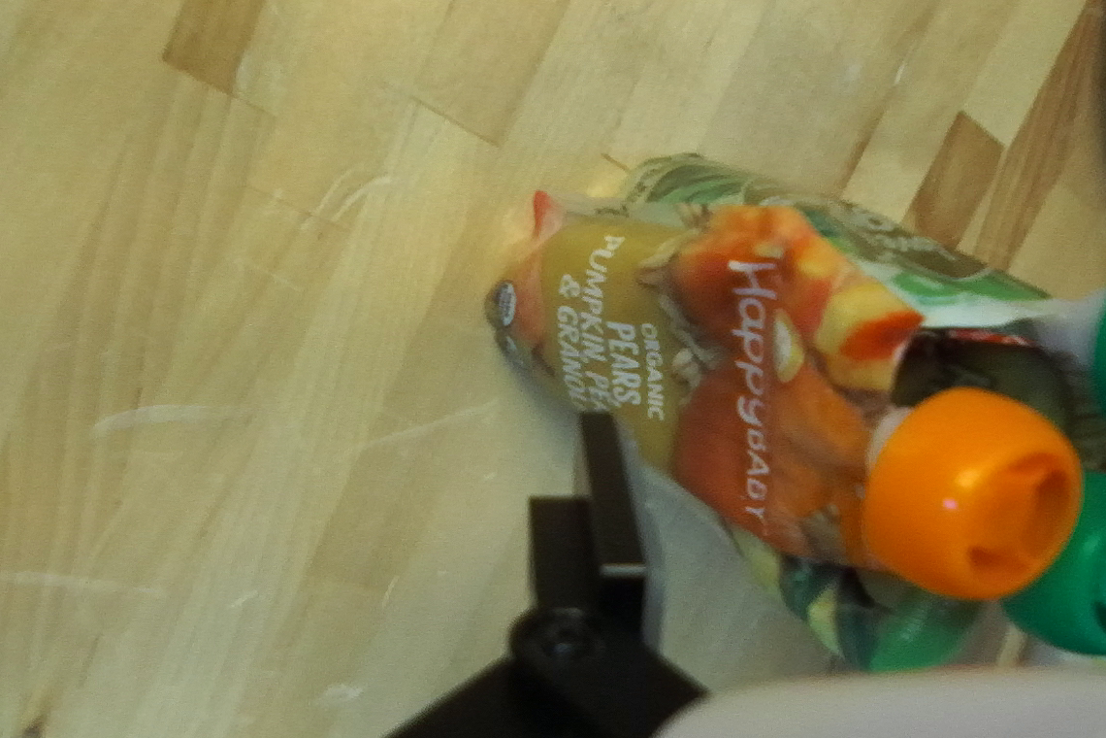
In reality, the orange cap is 3.3 centimeters wide.
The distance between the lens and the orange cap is 14.8 centimeters.
